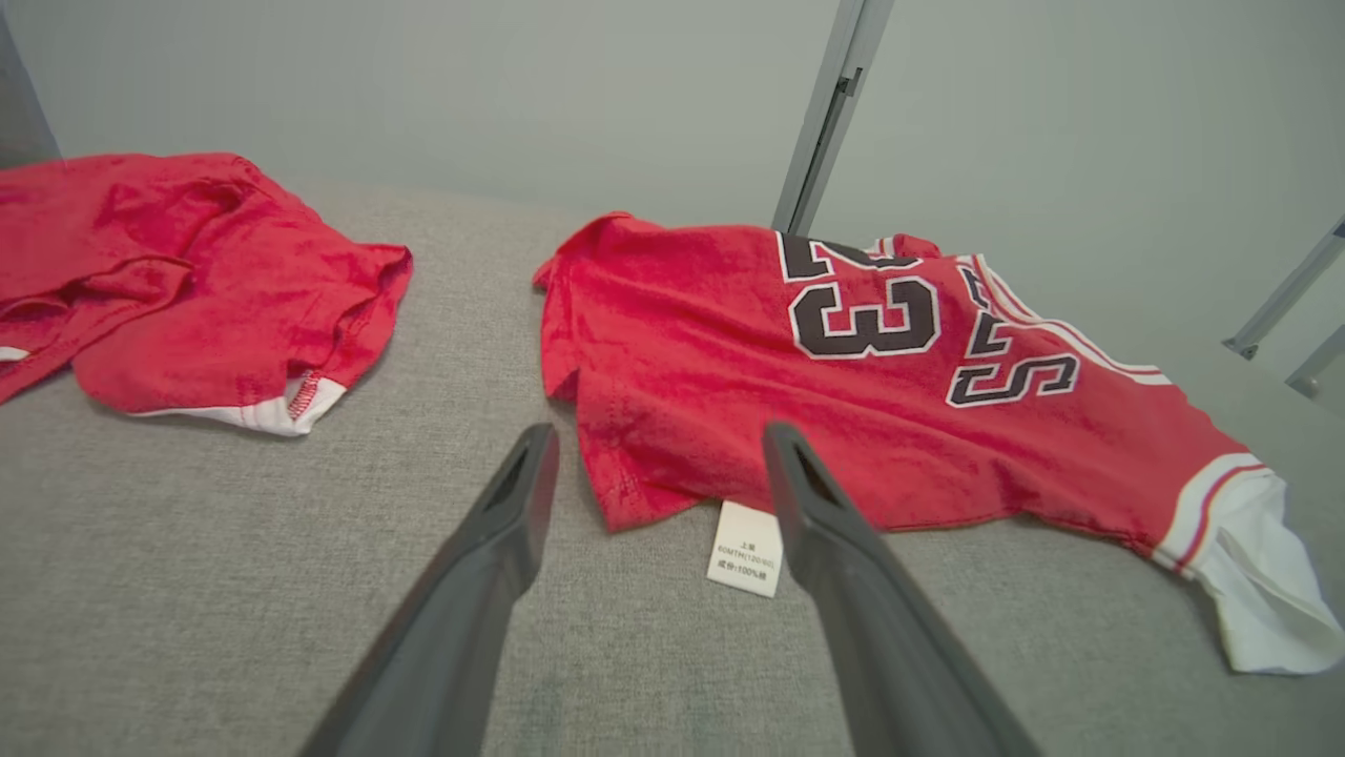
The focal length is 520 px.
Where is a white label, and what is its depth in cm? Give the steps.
Position in the image: (749, 550)
Edges: (739, 588), (757, 511)
Apparent span = sqrt((757 - 739)^2 + (588 - 511)^2) = 79 px
Real span ≈ 2.9 cm
Distance from the camera = focal length * real span / apparent span = 520 * 2.9 / 79 = 19.1 cm
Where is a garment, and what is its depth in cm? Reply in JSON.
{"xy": [726, 327], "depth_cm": 28.2}
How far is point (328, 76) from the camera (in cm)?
57.5
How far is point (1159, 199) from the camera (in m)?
0.772
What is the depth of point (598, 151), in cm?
66.4
